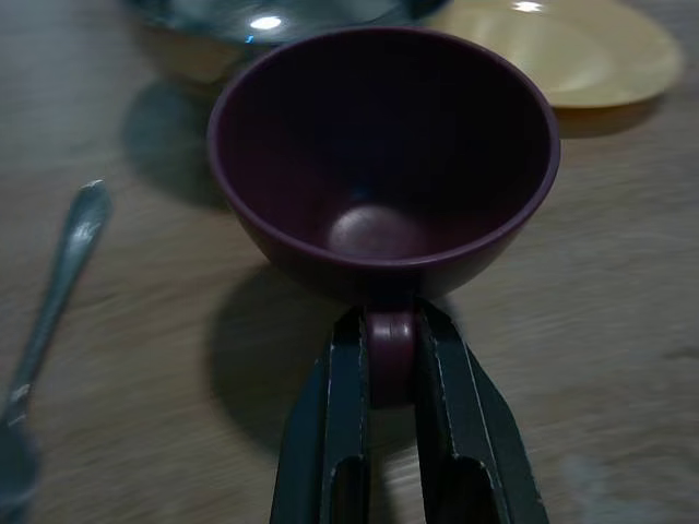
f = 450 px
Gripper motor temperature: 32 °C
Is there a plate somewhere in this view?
Yes, a pale yellow one.

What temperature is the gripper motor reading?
The gripper motor is reading 32 °C.

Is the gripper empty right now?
No, it is holding a cup by its handle.

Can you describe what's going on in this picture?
A dark two-fingered gripper is holding a maroon cup by its handle above a wood-look surface. A shiny metal bowl and a pale yellow plate sit behind it, and a metal utensil that looks like a spoon lies on the left. The lighting is dim and the picture is a little blurry.

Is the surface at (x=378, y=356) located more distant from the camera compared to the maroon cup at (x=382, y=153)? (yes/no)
no

